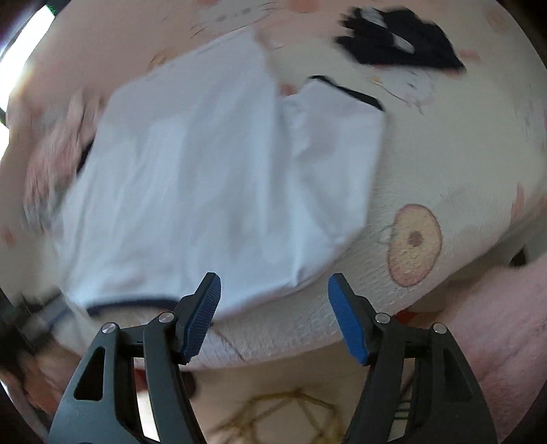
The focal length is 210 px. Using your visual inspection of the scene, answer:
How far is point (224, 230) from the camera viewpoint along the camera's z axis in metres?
0.188

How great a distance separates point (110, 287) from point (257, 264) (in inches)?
7.79

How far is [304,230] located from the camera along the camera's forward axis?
0.552ft

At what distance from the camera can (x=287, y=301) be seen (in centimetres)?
15.9

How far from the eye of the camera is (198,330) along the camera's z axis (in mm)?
75

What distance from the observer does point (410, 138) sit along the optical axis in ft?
0.581

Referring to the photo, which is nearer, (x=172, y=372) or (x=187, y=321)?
(x=172, y=372)

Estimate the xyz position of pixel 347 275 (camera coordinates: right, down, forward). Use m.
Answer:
(0.059, 0.037, 0.154)

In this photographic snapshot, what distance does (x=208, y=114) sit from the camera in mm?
243

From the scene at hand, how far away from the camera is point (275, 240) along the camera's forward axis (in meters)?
0.174

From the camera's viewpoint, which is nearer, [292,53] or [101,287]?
[101,287]

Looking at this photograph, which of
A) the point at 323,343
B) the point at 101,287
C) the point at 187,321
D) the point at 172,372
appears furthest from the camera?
the point at 101,287

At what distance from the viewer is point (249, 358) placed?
0.150 metres

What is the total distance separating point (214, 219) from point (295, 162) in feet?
0.308

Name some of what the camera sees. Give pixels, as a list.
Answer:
- black garment (403,37)
- bare bed cover (461,164)

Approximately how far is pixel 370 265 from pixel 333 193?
68 mm

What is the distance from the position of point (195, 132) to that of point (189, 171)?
0.060 meters

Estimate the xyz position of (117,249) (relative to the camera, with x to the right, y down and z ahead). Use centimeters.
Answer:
(-19.8, 2.8, 21.4)
